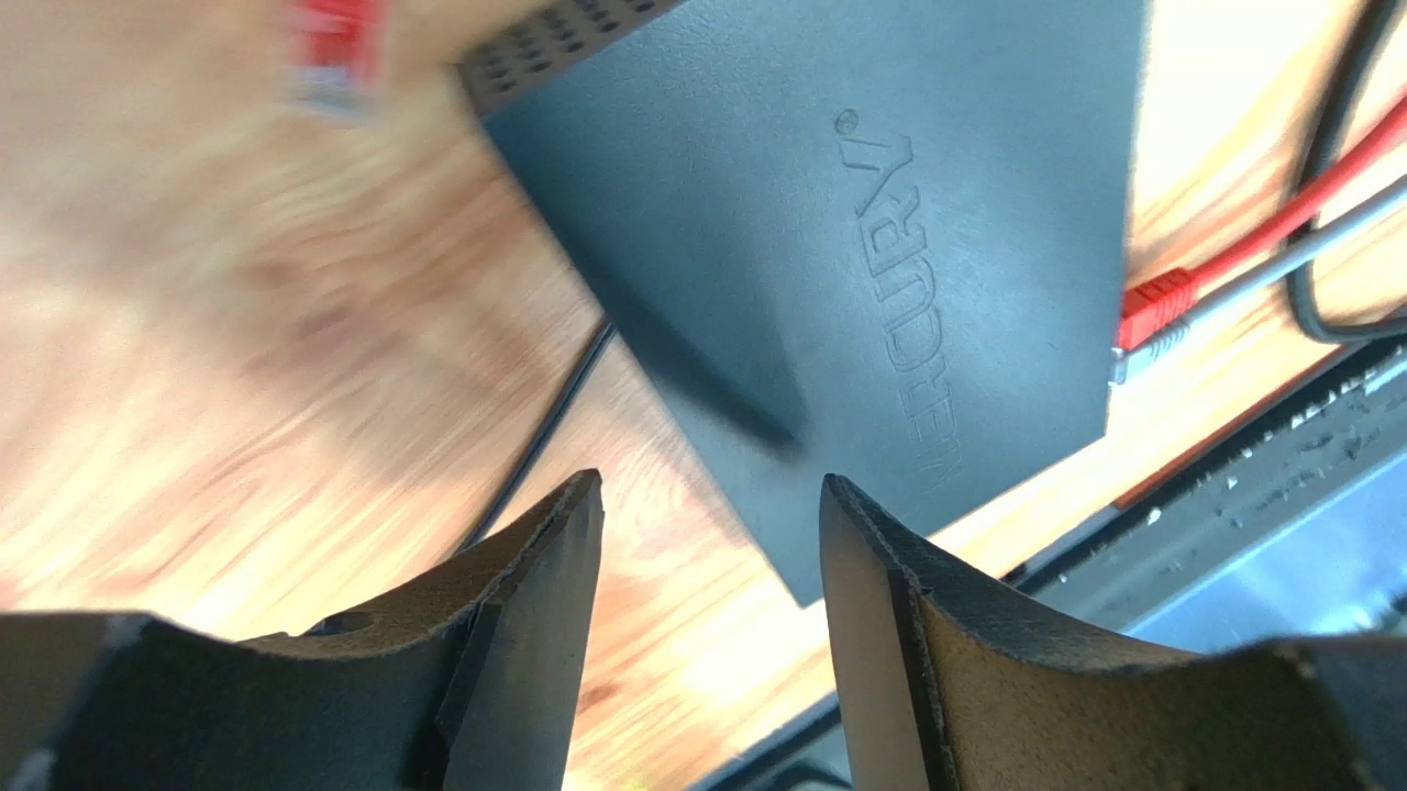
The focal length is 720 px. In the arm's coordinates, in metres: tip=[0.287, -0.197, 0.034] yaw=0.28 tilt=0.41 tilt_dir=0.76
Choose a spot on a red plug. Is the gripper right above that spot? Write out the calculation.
Red plug: at (1160, 298)
Where the gripper would land: (709, 492)
Offset right in the picture ≈ 0.131 m
Offset up in the picture ≈ 0.012 m
Picture right, in the arm's axes = (cos(yaw), sin(yaw)) = (cos(0.28), sin(0.28)) = (0.961, 0.276)
Picture up, in the arm's axes = (-sin(yaw), cos(yaw)) = (-0.276, 0.961)
Move = offset right × picture right + offset up × picture up = 0.131 × (0.961, 0.276) + 0.012 × (-0.276, 0.961) = (0.123, 0.048) m
Target = tip + move = (0.287, -0.197) + (0.123, 0.048) = (0.410, -0.149) m
Length of the move = √(0.123² + 0.048²) = 0.132 m
Lined up (within 0.02 m)? 0.132 ≥ 0.02, so no
